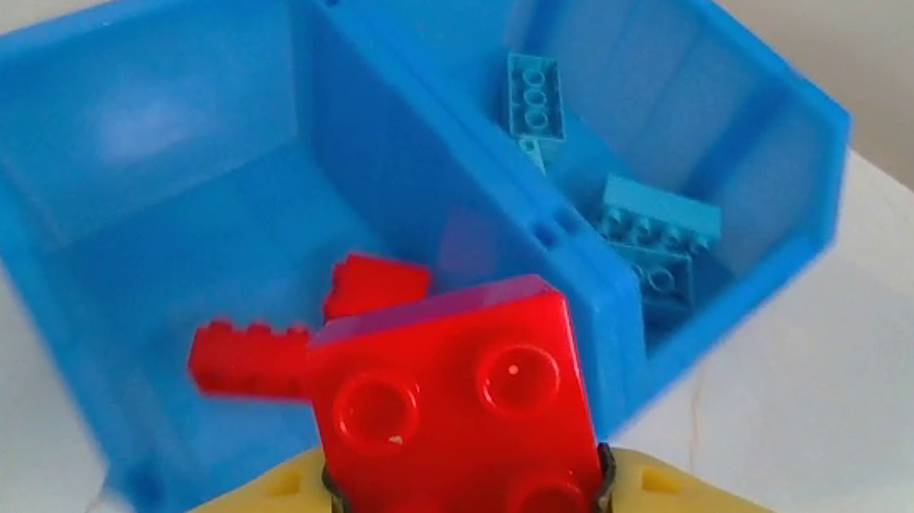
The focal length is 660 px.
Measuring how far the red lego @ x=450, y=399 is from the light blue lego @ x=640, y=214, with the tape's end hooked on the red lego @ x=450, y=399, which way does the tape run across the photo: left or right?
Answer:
Right
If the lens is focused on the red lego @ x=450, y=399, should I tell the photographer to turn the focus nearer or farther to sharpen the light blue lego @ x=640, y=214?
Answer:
Farther
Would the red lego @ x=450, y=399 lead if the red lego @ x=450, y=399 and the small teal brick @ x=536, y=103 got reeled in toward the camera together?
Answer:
Yes
